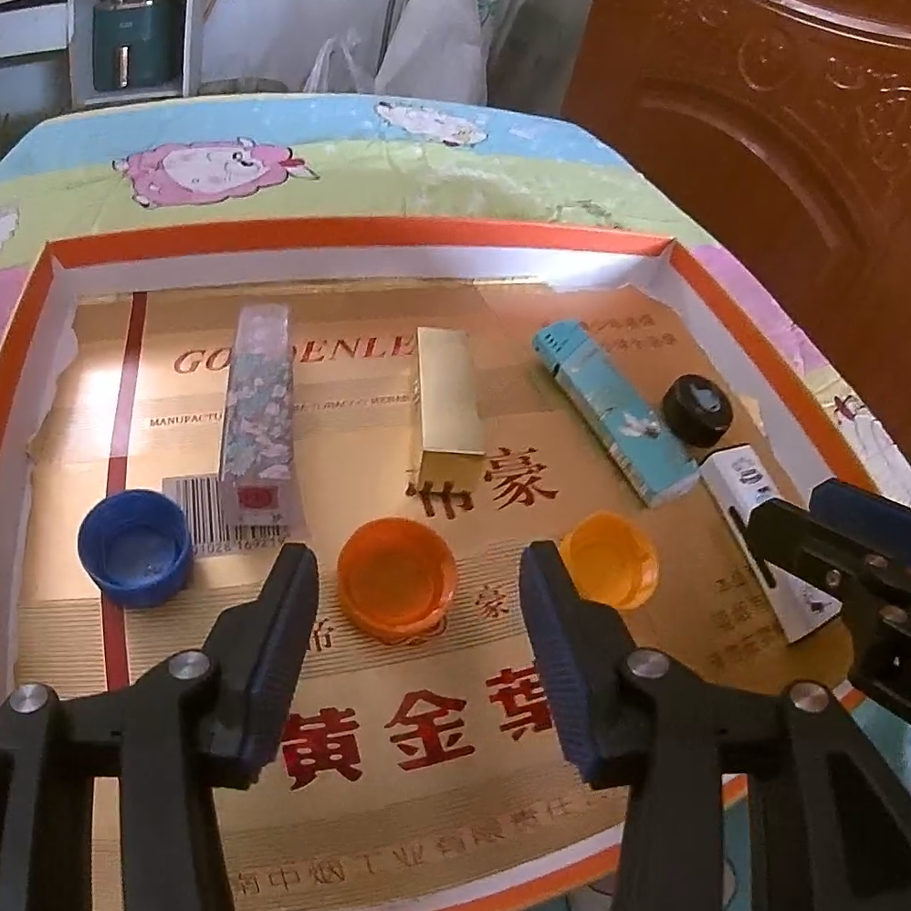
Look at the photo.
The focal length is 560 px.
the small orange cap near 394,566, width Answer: The true width of the small orange cap near 394,566 is 3 cm.
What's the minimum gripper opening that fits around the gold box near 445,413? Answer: From the image, the width of the gold box near 445,413 is estimated at 2 cm.
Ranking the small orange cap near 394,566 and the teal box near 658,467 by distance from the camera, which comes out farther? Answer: Comparing how far the small orange cap near 394,566 and the teal box near 658,467 are from the camera, the farther is the teal box.
